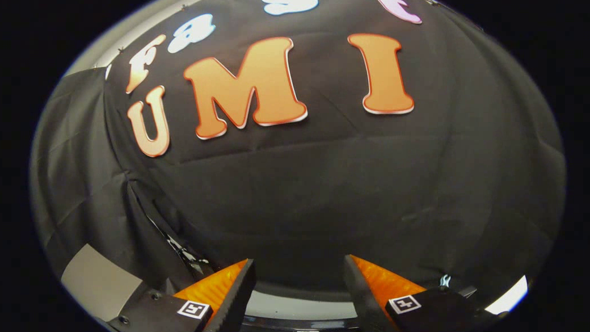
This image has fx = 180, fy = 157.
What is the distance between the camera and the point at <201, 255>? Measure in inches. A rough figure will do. ~37 in
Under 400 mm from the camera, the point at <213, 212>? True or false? false
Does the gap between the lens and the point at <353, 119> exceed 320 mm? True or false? true
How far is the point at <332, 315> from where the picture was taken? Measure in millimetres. ~811 mm
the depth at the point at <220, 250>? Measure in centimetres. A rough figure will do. ~84 cm
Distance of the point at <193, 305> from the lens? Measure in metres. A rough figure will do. ~0.05 m
